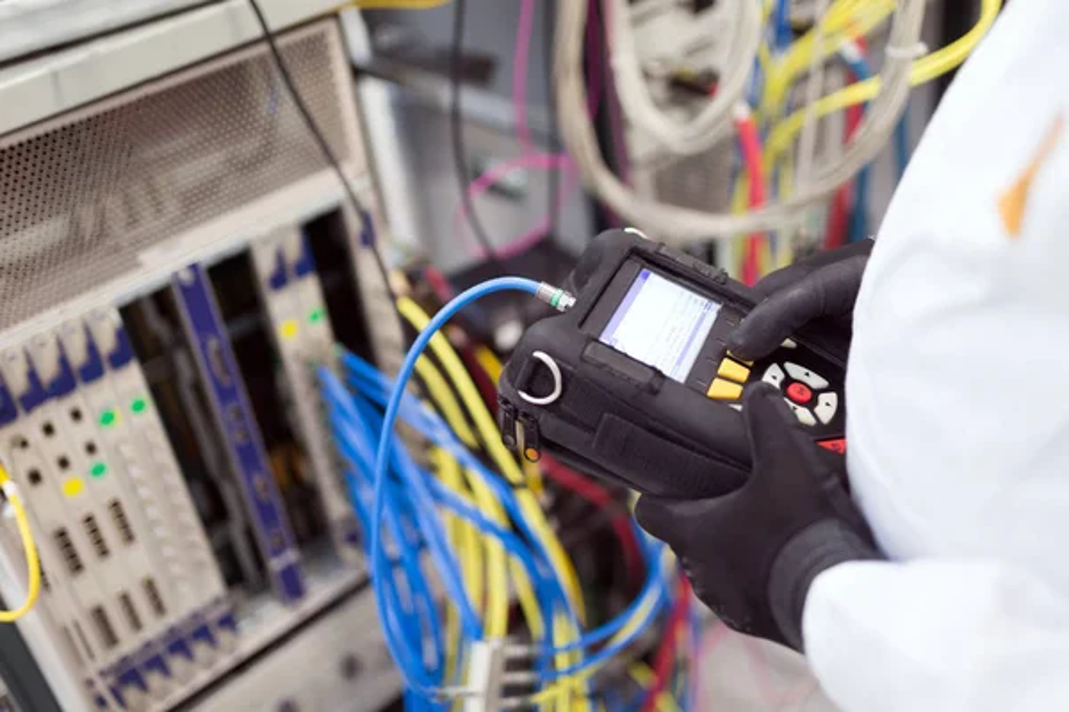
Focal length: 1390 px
The distance from the camera to the handheld test device is 76.8 cm.
The distance between the camera and the surface at x=1057, y=162 comes out to 63.8 cm.
The black glove at pixel x=765, y=525 appears at a camera distance of 76.1 cm.
Looking at the surface at x=1059, y=285 and the surface at x=171, y=2, the one further back is the surface at x=171, y=2.
Looking through the camera, the surface at x=116, y=282 is about 89.1 cm away.
